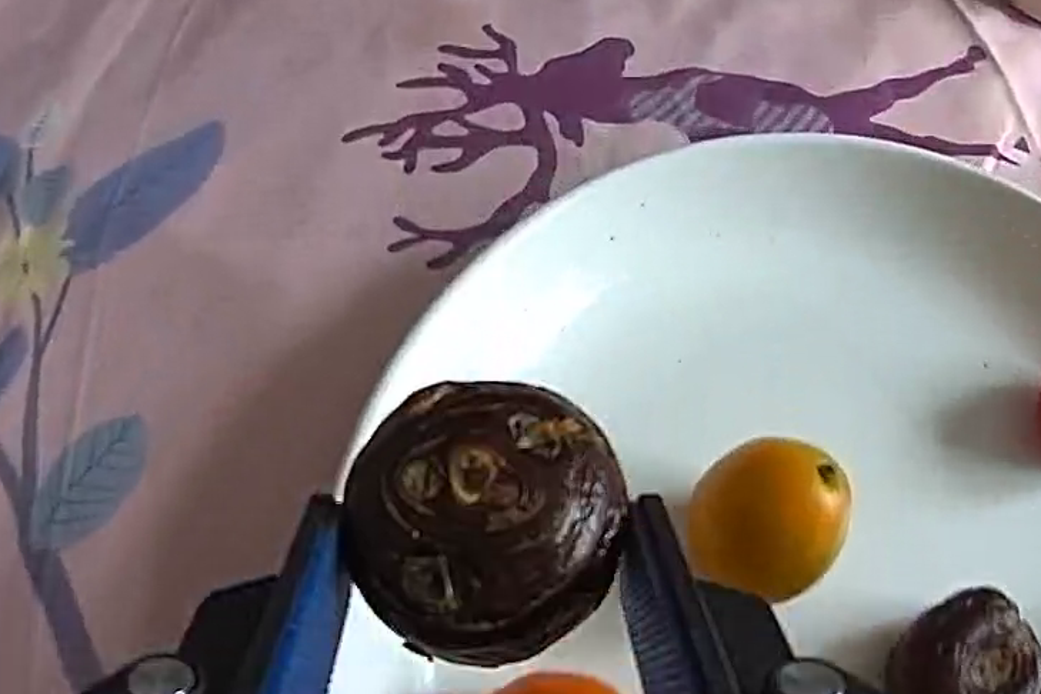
### Would the dark brown wrinkled fruit at <484, 513> make it through a 80 mm-wide passage? Reply YES or NO.
YES.

### Find the distance between the dark brown wrinkled fruit at <484, 513> and the camera. (in millimetres) Just the number.
108

### Please determine how far apart the dark brown wrinkled fruit at <484, 513> and the white plate at <767, 242> are. (in millimetres) Just the number.
152

### From the camera, how far is the white plate at <767, 242>? (in millimetres) Just the number.
232

